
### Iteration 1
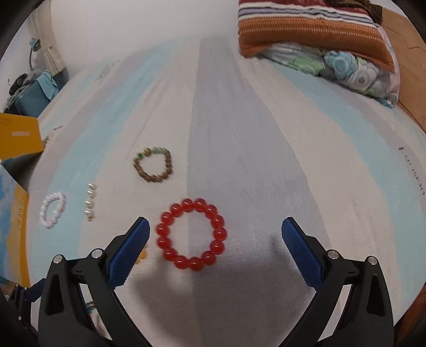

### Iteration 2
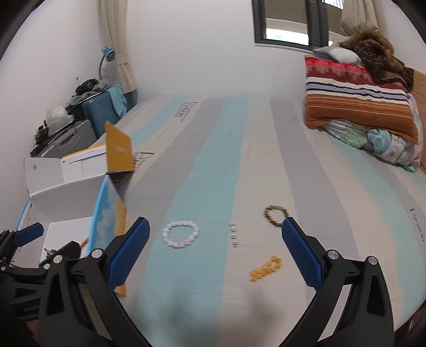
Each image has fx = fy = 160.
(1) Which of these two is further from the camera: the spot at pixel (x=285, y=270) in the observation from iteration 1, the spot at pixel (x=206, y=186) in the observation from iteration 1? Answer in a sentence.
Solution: The spot at pixel (x=206, y=186) in the observation from iteration 1, it's more distant.
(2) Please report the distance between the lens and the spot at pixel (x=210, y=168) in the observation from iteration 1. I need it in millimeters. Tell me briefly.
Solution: Roughly 201 mm.
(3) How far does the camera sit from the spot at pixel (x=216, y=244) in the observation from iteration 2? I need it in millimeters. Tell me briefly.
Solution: Looks like 293 mm.
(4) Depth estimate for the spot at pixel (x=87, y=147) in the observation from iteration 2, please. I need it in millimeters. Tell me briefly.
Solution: Depth: 771 mm.
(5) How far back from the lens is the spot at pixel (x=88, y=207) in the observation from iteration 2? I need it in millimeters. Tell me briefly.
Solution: 322 mm, roughly.
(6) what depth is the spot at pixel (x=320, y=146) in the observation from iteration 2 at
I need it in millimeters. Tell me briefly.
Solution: Around 592 mm.
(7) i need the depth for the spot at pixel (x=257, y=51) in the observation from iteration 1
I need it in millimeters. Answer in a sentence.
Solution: The depth is 512 mm.
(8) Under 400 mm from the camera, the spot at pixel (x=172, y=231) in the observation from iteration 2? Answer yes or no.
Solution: yes
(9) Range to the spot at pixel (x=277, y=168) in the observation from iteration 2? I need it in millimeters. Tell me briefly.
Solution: 484 mm.
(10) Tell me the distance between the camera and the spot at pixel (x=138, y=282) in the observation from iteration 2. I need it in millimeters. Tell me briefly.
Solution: Maybe 226 mm.
